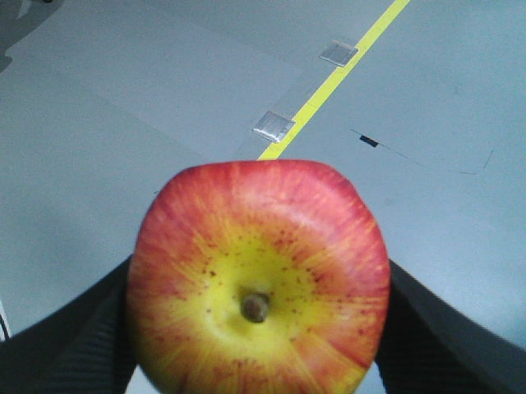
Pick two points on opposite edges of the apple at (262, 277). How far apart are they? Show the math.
Actual size ≈ 6.4 cm
Edge pixels: (128, 277), (389, 277)
Apparent size = 389 - 128 = 261 px
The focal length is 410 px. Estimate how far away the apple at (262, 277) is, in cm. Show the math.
Distance from the camera = focal length * actual size / apparent size = 410 * 6.4 / 261 = 10.1 cm
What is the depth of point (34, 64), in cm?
179.2
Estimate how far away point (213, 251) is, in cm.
10.9
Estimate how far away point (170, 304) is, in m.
0.096
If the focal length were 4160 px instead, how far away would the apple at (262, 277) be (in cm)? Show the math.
Distance from the camera = focal length * actual size / apparent size = 4160 * 6.4 / 261 = 102.0 cm
